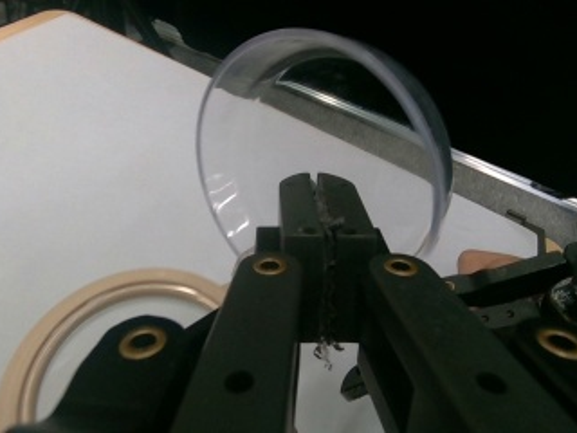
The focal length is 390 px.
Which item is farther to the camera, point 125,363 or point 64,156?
point 64,156

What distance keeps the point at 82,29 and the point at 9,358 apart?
326 mm

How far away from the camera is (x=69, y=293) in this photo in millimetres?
221

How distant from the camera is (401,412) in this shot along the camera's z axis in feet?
0.22

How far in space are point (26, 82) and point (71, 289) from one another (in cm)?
20.6

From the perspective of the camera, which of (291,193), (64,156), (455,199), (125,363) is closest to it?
(125,363)

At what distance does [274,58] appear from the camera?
109 millimetres

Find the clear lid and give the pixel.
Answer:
(323, 152)

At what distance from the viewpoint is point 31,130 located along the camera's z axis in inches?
11.39

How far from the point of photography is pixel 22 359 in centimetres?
11.4

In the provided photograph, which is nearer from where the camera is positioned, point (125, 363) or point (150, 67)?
point (125, 363)

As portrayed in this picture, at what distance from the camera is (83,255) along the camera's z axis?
9.35 inches

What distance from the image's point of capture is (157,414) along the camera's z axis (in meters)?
0.05

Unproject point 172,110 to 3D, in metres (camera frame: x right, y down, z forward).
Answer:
(-0.101, -0.092, 0.337)

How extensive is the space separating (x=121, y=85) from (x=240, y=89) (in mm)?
270

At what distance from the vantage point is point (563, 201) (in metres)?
1.29

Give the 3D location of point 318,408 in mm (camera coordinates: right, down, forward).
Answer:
(16, 105, 213)

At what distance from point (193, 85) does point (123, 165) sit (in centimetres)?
11.9
